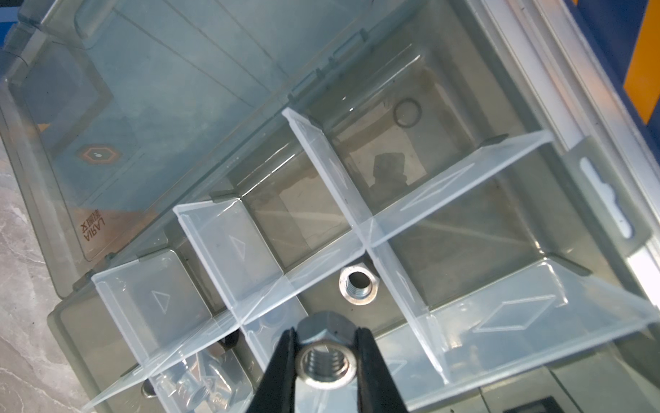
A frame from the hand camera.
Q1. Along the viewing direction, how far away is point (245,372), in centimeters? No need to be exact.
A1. 19 cm

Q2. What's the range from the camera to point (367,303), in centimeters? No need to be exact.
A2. 16 cm

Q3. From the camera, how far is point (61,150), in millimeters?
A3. 205 mm

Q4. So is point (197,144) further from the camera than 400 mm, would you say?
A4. nope

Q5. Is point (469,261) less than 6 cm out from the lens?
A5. nope

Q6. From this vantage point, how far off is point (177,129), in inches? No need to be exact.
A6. 7 in

